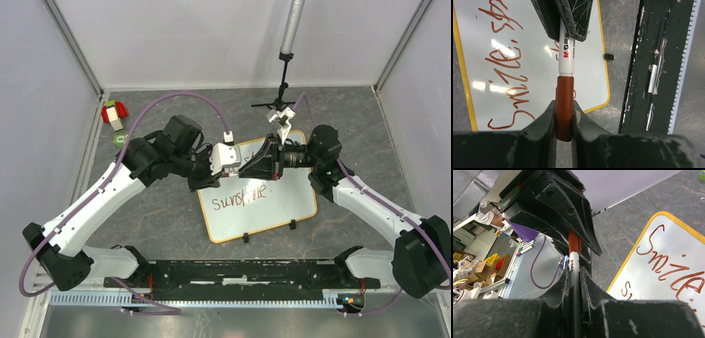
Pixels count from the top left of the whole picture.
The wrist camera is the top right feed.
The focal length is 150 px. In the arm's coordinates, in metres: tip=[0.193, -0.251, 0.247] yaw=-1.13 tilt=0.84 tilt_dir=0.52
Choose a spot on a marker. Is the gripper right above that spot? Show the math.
Marker: pixel (566, 59)
Where the gripper would land: (572, 87)
Error right in the picture ~ 0.007 m (measured in the arm's xy plane; from this camera angle, the point appears left of the landing spot)
Error up in the picture ~ 0.036 m
Picture right, in the arm's axes = (cos(yaw), sin(yaw)) = (cos(-1.13), sin(-1.13)) = (0.427, -0.904)
Picture up, in the arm's axes = (-sin(yaw), cos(yaw)) = (0.904, 0.427)
Move = error right * picture right + error up * picture up = 0.007 * (0.427, -0.904) + 0.036 * (0.904, 0.427) = (0.036, 0.009) m
New position = tip + move = (0.193, -0.251) + (0.036, 0.009) = (0.229, -0.242) m
Length of the move = sqrt(0.036**2 + 0.009**2) = 0.037 m
Lined up (within 0.02 m)? 0.037 >= 0.02, so no
